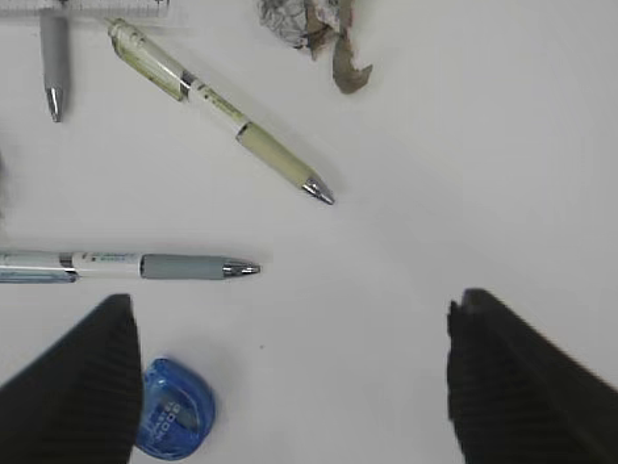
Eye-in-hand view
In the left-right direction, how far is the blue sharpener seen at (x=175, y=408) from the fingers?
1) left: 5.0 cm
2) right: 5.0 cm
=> 1
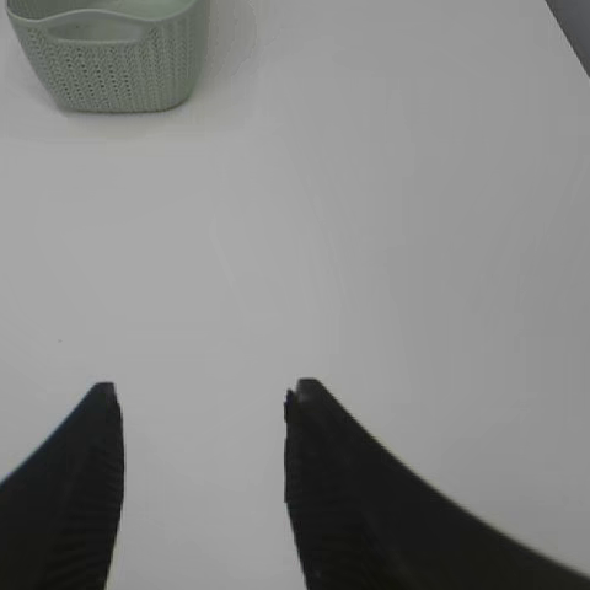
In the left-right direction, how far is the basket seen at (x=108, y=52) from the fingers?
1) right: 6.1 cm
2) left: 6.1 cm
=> 2
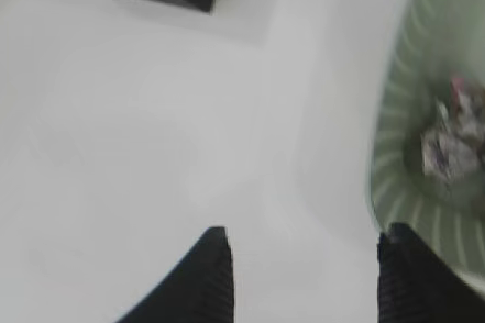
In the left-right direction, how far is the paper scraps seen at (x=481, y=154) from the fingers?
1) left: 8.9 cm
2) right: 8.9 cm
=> 2
